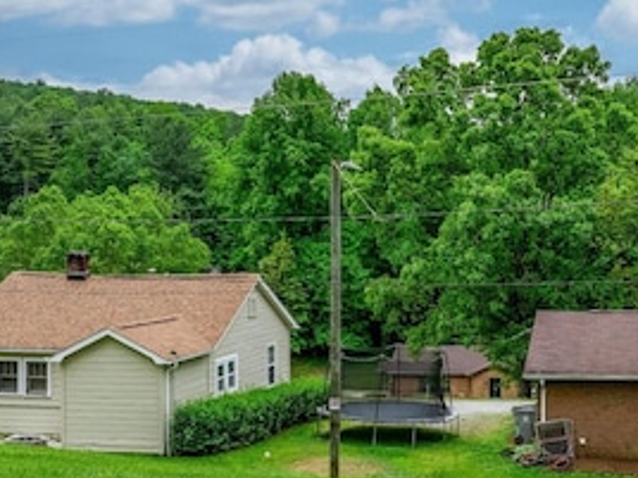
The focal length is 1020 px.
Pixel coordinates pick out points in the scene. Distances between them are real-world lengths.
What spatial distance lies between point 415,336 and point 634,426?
10330 mm

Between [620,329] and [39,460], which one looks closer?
[39,460]

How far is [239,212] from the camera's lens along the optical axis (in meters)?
52.1

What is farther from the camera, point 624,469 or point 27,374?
point 27,374

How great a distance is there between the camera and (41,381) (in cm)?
2834

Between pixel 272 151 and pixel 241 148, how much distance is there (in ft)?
8.63

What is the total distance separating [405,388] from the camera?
3803 cm

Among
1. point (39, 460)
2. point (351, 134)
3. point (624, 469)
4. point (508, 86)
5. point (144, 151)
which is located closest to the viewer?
point (39, 460)

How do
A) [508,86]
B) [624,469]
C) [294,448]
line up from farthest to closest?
[508,86] → [294,448] → [624,469]

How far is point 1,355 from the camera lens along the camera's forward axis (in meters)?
28.6

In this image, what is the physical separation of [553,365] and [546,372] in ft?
0.97

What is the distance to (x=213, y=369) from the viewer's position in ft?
96.1

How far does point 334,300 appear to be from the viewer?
20093mm

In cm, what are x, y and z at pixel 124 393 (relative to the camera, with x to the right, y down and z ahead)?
(-482, 392, 2698)

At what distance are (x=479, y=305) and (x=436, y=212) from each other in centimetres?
544

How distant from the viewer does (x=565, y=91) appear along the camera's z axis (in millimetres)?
34462

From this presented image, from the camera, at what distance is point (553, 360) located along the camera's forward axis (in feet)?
76.6

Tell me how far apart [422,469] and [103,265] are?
2036 centimetres

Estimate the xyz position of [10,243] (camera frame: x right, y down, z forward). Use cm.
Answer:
(-1243, 19, 4440)

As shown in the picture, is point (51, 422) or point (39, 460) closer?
point (39, 460)

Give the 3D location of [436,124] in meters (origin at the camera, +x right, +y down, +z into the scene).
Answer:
(4.33, -4.20, 37.31)

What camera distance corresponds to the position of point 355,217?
4103 centimetres

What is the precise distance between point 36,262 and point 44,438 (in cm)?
1602
